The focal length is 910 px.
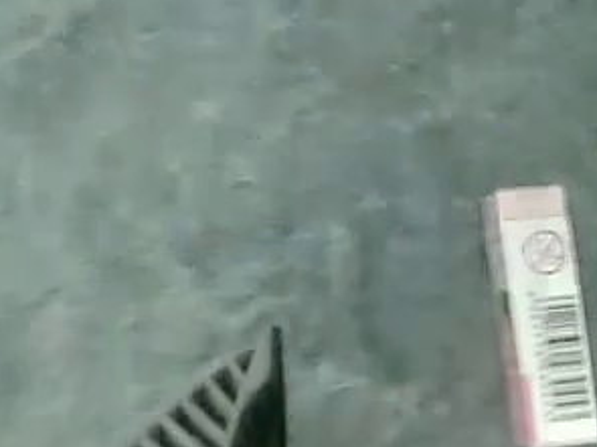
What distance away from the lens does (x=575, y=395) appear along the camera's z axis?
19.4cm

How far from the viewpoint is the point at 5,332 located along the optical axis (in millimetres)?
200

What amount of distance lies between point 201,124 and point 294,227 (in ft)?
0.101

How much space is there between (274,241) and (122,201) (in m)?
0.034

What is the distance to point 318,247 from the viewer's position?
0.658 feet

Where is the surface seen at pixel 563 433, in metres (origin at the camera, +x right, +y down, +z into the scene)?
(0.058, 0.046, 0.193)

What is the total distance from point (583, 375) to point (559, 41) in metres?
0.076

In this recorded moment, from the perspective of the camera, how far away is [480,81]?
8.08 inches

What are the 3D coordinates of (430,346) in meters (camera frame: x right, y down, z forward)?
(0.029, 0.027, 0.197)

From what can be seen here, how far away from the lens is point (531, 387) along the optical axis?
0.195 m

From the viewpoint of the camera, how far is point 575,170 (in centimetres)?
20.2

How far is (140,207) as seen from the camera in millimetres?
203

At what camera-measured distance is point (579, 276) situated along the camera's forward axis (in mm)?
199

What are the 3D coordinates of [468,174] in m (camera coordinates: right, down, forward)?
(0.038, -0.011, 0.202)

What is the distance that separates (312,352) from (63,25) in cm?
9.0

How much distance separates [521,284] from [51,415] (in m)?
0.104

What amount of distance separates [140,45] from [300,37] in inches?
1.39

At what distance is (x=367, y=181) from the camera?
7.97 inches
